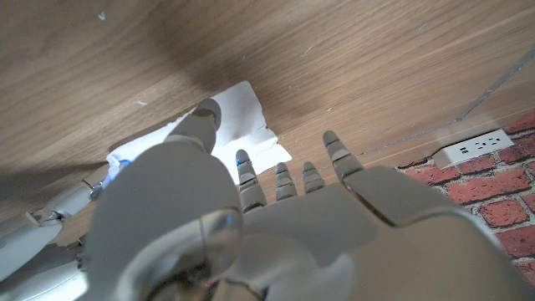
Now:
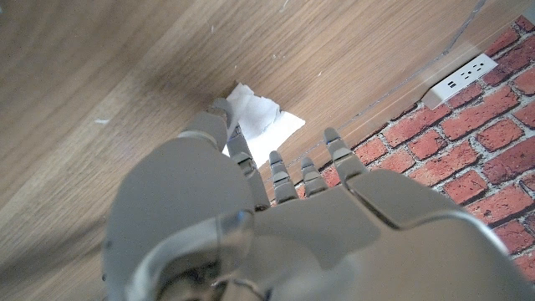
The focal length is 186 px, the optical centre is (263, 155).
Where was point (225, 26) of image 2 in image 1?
[254, 57]
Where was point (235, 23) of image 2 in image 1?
[262, 57]
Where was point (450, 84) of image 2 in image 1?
[462, 150]
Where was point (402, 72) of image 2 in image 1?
[412, 126]
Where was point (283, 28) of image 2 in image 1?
[302, 68]
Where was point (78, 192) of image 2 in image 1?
[104, 152]
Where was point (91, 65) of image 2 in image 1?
[148, 63]
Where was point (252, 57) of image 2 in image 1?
[271, 83]
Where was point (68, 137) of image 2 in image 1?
[113, 108]
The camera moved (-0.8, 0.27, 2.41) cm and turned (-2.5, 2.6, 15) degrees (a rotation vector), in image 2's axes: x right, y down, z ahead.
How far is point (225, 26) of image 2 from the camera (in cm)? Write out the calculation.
In image 1: (254, 57)
Lens distortion: small, but non-square pixels can throw off triangulation
Depth ≈ 11.0 cm
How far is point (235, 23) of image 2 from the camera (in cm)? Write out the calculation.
In image 1: (262, 57)
Lens distortion: small, but non-square pixels can throw off triangulation
Depth ≈ 11.2 cm
